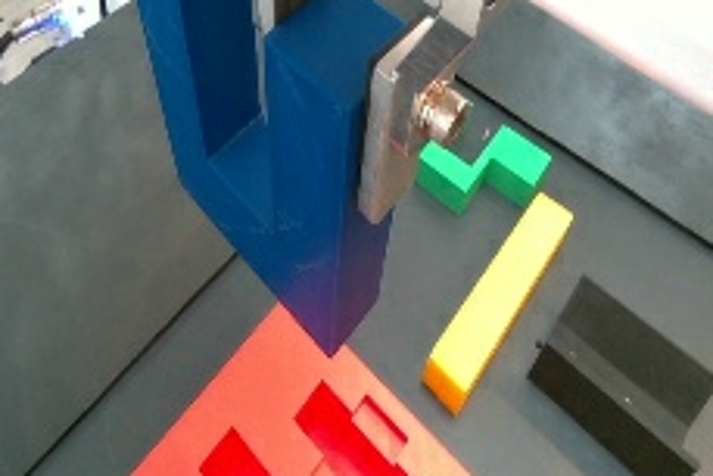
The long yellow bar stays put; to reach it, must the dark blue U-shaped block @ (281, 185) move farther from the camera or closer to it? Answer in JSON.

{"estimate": "farther"}

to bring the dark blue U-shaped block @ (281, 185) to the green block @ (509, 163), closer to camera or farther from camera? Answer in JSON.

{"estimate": "farther"}

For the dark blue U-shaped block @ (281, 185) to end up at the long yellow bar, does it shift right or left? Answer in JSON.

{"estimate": "right"}

